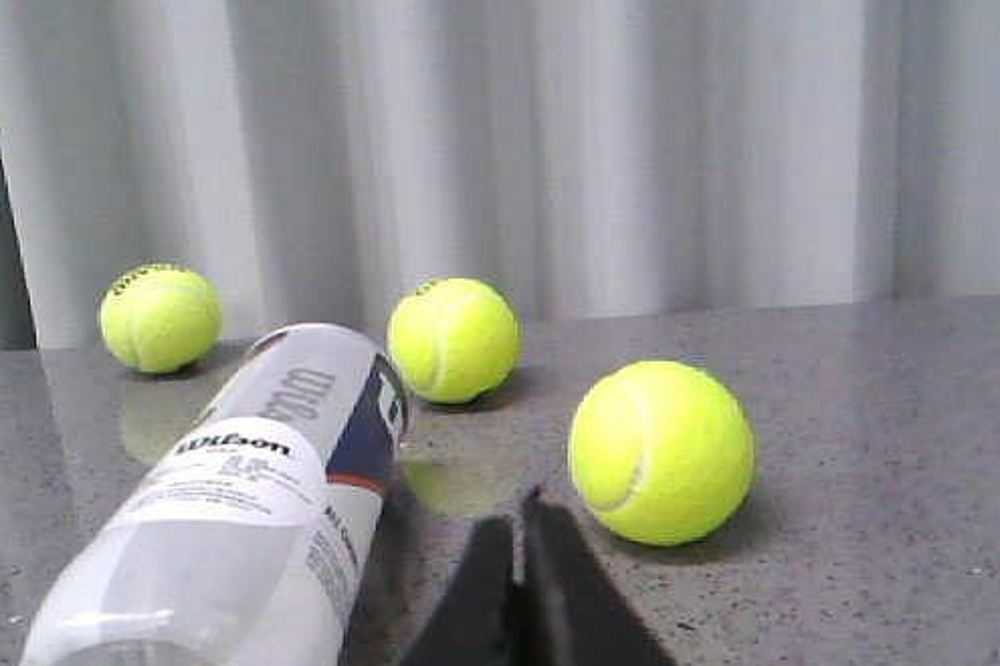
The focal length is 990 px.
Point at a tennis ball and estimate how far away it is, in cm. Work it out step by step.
Position in the image: (663, 442)
Endpoints: (568, 454), (752, 454)
Size in the image = 752 - 568 = 184 px
Physical size: about 6.5 cm
Depth = focal length * physical size / size in the image = 990 * 6.5 / 184 = 35.0 cm
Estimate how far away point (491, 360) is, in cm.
50.8
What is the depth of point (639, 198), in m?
0.653
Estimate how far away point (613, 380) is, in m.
0.367
